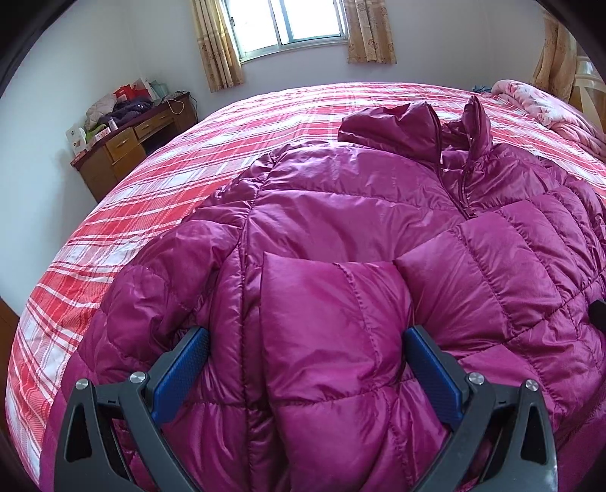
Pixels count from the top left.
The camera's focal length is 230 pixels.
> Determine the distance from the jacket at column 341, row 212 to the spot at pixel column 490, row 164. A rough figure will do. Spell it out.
one hundred seventy-seven millimetres
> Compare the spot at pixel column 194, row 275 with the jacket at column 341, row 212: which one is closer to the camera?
the spot at pixel column 194, row 275
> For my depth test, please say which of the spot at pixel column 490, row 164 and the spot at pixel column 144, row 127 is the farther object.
the spot at pixel column 144, row 127
